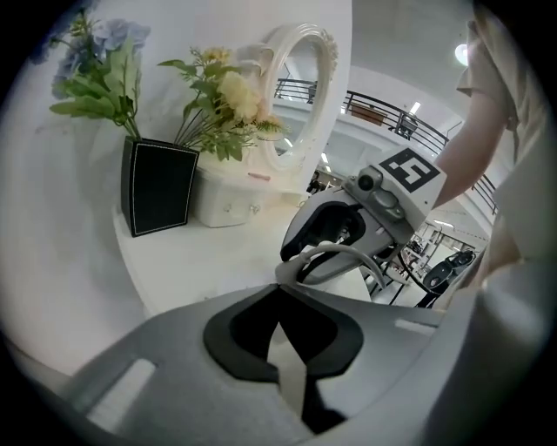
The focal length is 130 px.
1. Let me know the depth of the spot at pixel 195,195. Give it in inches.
8.3 inches
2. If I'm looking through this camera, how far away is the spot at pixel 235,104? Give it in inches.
5.8 inches
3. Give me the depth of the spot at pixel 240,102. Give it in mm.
146 millimeters
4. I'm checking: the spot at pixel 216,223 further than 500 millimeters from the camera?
no
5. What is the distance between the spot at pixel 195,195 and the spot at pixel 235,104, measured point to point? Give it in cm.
16.4 centimeters
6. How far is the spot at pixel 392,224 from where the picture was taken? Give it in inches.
4.5 inches
